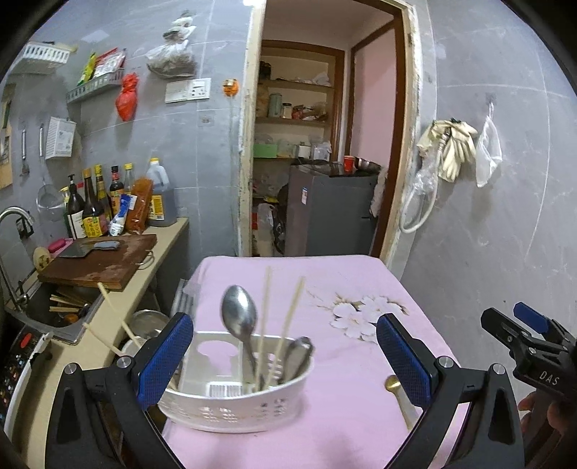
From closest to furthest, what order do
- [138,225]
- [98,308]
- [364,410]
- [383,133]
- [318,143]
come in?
1. [364,410]
2. [98,308]
3. [138,225]
4. [383,133]
5. [318,143]

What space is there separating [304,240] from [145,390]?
54.06 inches

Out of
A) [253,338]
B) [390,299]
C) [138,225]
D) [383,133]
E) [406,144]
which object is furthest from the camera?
[383,133]

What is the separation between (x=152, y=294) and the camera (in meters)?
0.801

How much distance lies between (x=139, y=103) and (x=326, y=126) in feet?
5.924

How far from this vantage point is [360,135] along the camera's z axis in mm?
1562

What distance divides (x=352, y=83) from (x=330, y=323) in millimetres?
2048

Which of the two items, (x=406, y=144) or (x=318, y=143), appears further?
(x=318, y=143)

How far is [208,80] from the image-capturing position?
584 millimetres

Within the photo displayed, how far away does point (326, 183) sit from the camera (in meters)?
1.210

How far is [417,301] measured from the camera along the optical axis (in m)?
0.966

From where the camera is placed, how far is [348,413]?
0.767 feet

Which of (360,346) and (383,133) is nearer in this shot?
(360,346)

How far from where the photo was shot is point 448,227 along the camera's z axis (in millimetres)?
755

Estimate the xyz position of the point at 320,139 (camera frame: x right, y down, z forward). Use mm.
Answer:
(353, -1130, 2012)

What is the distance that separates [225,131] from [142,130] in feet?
1.095

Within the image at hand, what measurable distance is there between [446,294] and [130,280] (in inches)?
44.32

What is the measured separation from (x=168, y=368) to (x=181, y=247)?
886mm

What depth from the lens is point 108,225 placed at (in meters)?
0.630

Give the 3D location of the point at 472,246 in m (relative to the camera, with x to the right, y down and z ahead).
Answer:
(0.719, -0.019, 0.627)

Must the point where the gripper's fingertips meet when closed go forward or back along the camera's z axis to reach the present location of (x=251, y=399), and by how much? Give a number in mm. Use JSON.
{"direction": "forward", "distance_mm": 25}

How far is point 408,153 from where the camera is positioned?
0.821 meters

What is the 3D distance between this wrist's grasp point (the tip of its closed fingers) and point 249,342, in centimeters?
10.6

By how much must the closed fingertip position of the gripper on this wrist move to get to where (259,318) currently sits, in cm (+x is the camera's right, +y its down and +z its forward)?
(-4.7, 8.8, 26.3)

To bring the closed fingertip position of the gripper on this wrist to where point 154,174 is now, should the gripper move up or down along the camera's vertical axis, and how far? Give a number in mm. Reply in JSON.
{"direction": "up", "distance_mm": 308}

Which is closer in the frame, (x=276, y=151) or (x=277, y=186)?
(x=276, y=151)

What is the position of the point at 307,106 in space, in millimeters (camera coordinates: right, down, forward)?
(215, -1407, 1824)
